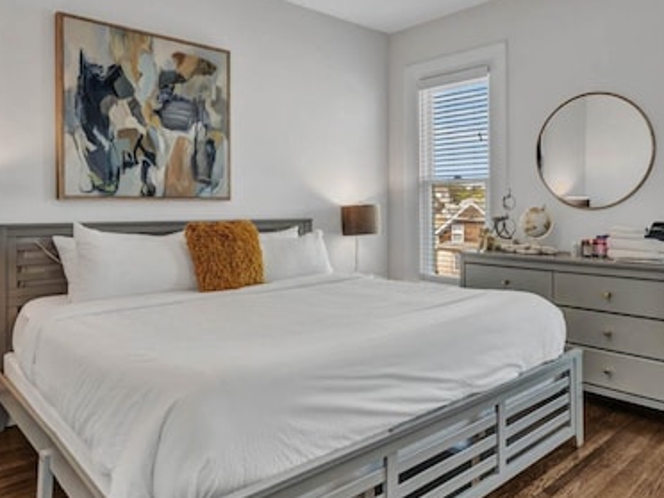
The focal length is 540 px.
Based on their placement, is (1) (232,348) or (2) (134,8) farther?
(2) (134,8)

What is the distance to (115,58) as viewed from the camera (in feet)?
10.4

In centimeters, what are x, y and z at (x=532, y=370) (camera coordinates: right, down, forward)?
(88, 53, 237)

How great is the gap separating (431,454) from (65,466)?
4.03 feet

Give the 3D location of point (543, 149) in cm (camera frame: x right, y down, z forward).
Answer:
(148, -70, 369)

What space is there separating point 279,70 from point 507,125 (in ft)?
5.75

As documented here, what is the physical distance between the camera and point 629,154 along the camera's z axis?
3.26 m

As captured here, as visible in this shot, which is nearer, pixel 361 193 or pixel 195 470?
pixel 195 470

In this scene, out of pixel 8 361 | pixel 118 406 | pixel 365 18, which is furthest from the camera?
pixel 365 18

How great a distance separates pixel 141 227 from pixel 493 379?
223cm

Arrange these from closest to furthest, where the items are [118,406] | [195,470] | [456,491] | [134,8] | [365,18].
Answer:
[195,470]
[118,406]
[456,491]
[134,8]
[365,18]

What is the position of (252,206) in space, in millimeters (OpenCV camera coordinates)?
(-565, -316, 3914)

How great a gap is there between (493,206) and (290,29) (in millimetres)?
2049

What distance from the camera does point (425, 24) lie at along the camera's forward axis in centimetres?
443

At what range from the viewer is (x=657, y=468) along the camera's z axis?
2.40 m

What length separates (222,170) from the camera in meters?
3.70

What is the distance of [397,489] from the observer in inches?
70.7

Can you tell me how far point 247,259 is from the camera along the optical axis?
316cm

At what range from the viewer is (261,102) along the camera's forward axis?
12.8 ft

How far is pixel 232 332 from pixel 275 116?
2.38 meters

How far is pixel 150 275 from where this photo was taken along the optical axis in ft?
9.64

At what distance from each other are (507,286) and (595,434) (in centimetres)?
101

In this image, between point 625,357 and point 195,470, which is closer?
point 195,470
